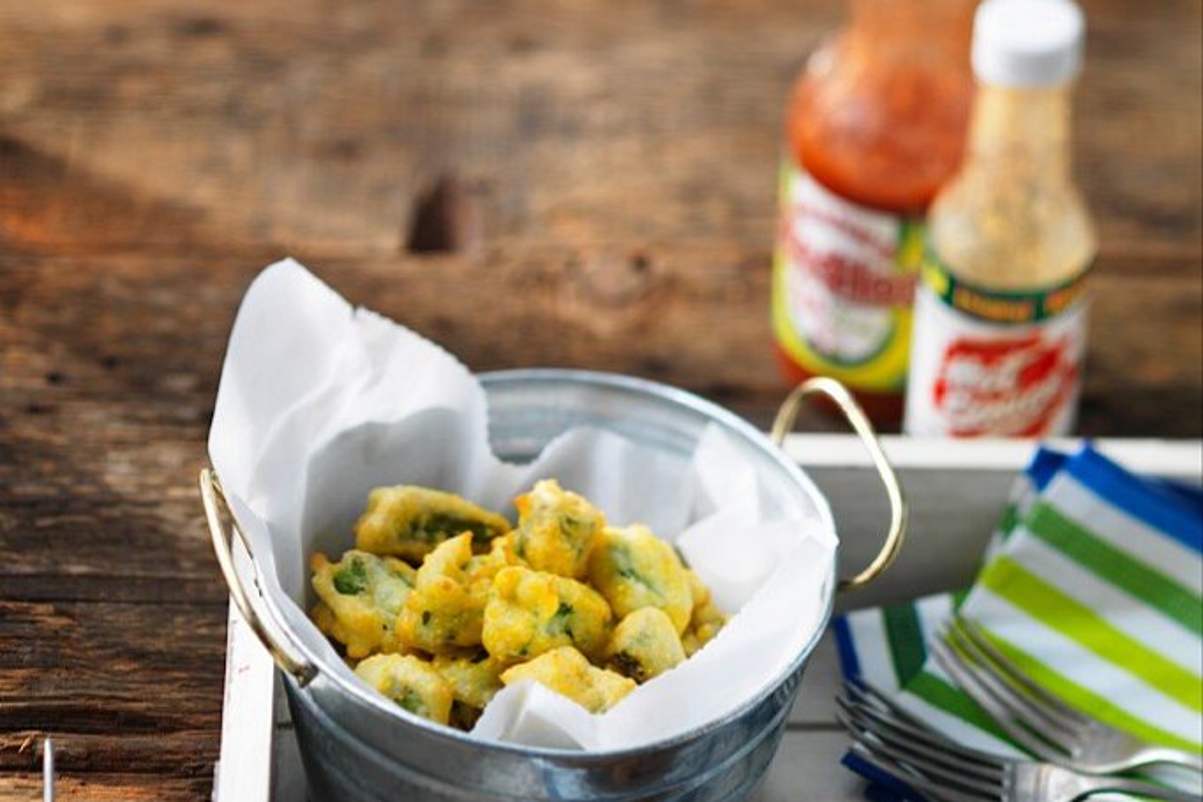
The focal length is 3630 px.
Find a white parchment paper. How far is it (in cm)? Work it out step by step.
Position in the image: (429, 430)
Opposite edges: (226, 378), (808, 638)
Apparent span = sqrt((808 - 226)^2 + (638 - 378)^2) = 637 px
Physical span ≈ 15.9 cm
Depth = focal length * physical span / apparent span = 3630 * 15.9 / 637 = 90.6 cm
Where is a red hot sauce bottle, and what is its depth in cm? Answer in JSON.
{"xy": [884, 104], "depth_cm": 104.5}
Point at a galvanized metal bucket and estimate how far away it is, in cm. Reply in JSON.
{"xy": [493, 794], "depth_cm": 82.4}
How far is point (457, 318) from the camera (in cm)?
108.9
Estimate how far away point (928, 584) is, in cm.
98.4
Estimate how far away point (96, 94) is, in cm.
119.2
